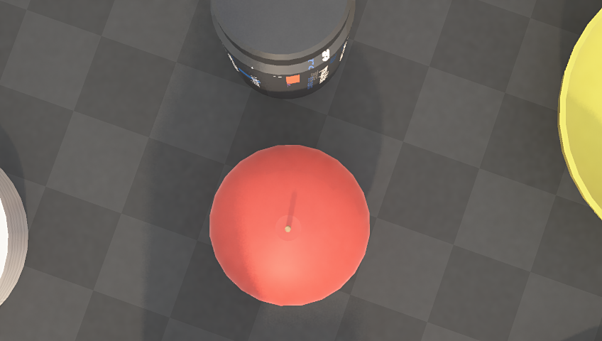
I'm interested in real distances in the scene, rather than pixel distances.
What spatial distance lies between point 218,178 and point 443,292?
14.6 centimetres

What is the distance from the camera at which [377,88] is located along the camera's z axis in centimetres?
35.4

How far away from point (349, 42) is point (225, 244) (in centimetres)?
14.5

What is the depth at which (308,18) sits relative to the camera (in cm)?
26.0

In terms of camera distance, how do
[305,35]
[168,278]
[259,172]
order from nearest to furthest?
[305,35] → [259,172] → [168,278]

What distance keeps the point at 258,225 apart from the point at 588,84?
208 millimetres

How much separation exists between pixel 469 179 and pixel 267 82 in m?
0.13

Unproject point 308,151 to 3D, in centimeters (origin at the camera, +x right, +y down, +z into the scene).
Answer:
(0.4, -0.9, 29.9)

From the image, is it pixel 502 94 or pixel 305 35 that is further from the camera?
pixel 502 94

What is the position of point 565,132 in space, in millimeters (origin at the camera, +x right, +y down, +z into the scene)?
(134, -19, 306)

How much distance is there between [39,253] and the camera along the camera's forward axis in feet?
1.15

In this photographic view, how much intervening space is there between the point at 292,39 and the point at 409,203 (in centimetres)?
13.6

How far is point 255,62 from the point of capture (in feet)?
0.91

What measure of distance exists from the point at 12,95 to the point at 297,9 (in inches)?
7.62

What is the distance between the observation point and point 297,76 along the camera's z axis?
0.29m

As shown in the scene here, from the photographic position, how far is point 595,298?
1.143 ft

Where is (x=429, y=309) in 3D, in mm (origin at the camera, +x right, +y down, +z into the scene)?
(74, 80, 348)

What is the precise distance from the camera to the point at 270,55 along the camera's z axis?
0.26 metres

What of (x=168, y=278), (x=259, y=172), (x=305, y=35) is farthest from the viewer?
(x=168, y=278)

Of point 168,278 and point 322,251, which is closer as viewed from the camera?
point 322,251

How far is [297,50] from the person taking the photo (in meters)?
0.26

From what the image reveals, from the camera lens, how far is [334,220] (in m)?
0.28
